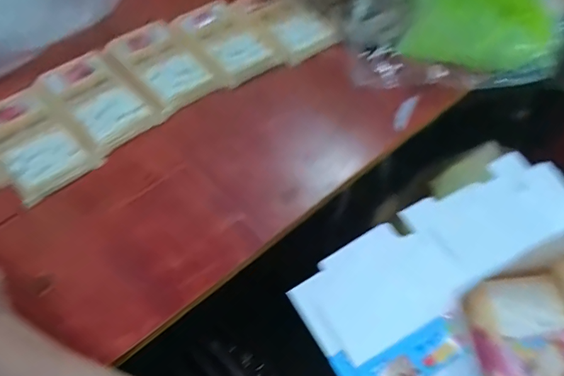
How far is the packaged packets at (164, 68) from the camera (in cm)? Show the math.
Endpoints: (128, 32), (194, 101)
True size ≈ 11.2 cm
Apparent size = √((194 - 128)² + (101 - 32)²) = 95 px
Focal length ≈ 440 px
Depth = focal length · true size / apparent size = 440 · 11.2 / 95 = 51.9 cm
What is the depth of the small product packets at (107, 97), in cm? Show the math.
Endpoints: (63, 64), (133, 137)
True size ≈ 11.4 cm
Apparent size = √((133 - 63)² + (137 - 64)²) = 101 px
Depth = focal length · true size / apparent size = 440 · 11.4 / 101 = 49.7 cm
